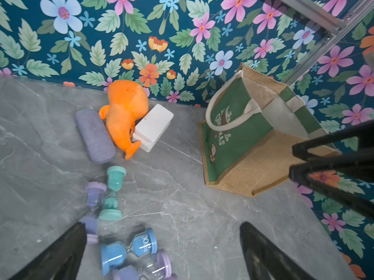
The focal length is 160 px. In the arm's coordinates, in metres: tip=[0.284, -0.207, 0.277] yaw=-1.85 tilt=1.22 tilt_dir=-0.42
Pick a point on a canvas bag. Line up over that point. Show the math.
Canvas bag: at (262, 167)
Where the gripper would land: (114, 268)
Gap right in the image: about 0.291 m
Gap up in the image: about 0.175 m
Image right, in the arm's axes = (cos(yaw), sin(yaw)) = (cos(-1.85), sin(-1.85)) = (-0.276, -0.961)
Image up, in the arm's axes = (-sin(yaw), cos(yaw)) = (0.961, -0.276)
Move = gap right * image right + gap up * image up = 0.291 * (-0.276, -0.961) + 0.175 * (0.961, -0.276) = (0.088, -0.328) m
Goal = tip + move = (0.284, -0.207) + (0.088, -0.328) = (0.372, -0.535) m
Distance to move = sqrt(0.088^2 + (-0.328)^2) = 0.340 m
Lined up already (within 0.02 m)? 0.340 >= 0.02, so no
